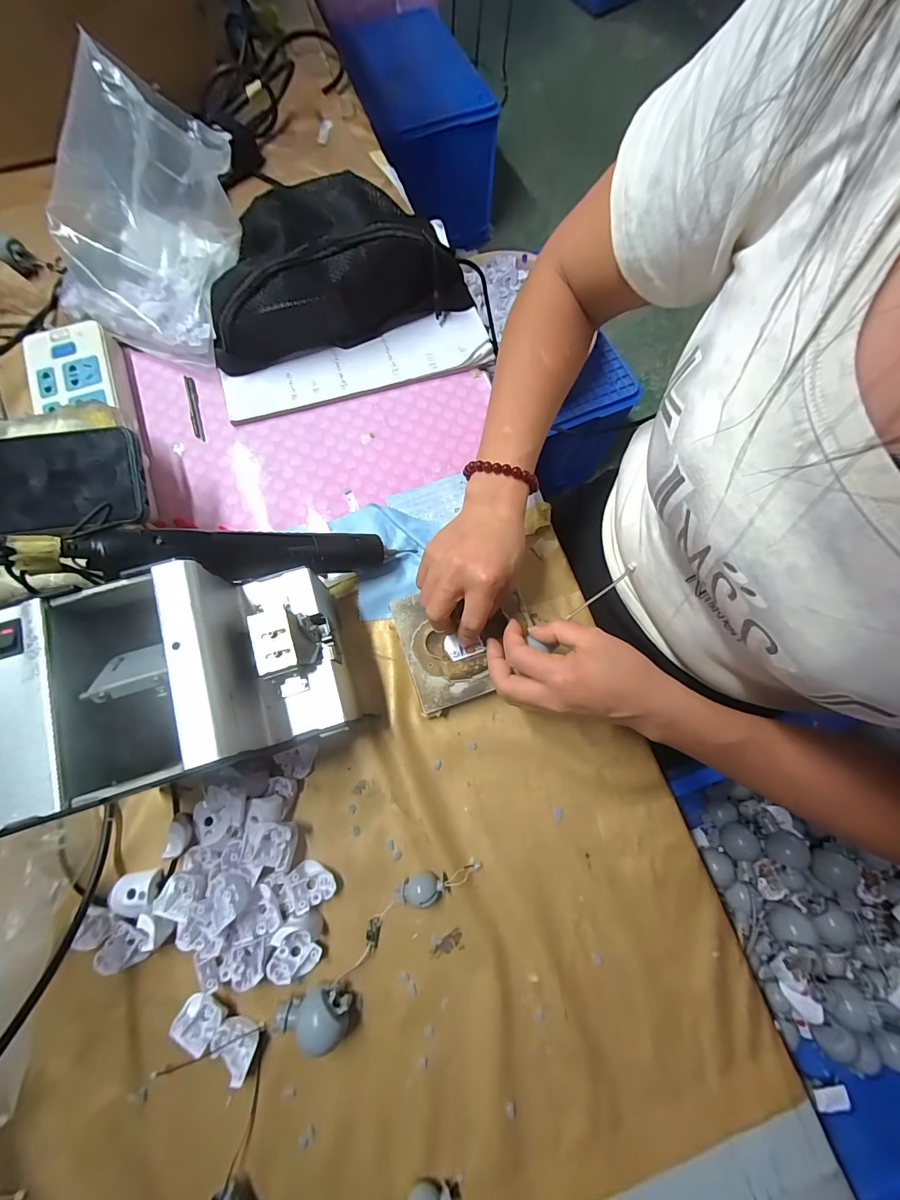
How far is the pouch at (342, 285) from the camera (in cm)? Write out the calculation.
Endpoints: (211, 318), (456, 255)
True size ~ 26.5 cm
Size in the image = sqrt((456 - 211)**2 + (318 - 255)**2) = 253 px
Focal length ~ 420 px
Distance from the camera = focal length * true size / size in the image = 420 * 26.5 / 253 = 44.0 cm
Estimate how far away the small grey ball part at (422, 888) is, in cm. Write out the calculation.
Endpoints: (398, 888), (448, 888)
True size ~ 3.9 cm
Size in the image = 448 - 398 = 50 px
Distance from the camera = focal length * true size / size in the image = 420 * 3.9 / 50 = 32.8 cm
